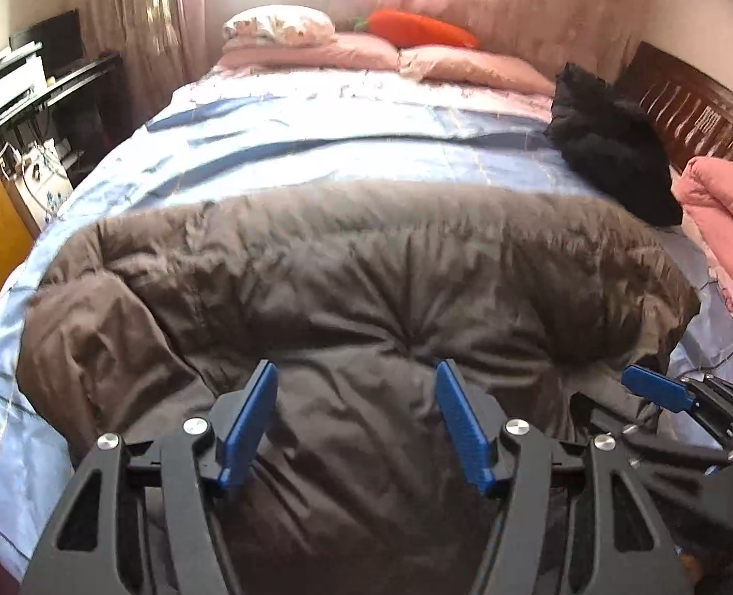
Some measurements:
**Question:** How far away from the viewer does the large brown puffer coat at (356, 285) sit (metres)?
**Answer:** 0.148 m.

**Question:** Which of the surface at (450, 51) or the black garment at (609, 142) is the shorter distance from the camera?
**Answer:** The black garment at (609, 142).

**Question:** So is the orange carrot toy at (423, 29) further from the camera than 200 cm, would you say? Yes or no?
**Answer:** No.

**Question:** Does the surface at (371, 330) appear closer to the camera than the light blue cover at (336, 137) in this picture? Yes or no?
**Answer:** Yes.

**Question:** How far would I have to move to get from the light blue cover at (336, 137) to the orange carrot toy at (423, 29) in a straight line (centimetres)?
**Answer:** 97.5 cm.

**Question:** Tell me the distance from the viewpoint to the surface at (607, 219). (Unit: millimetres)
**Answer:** 231 mm.

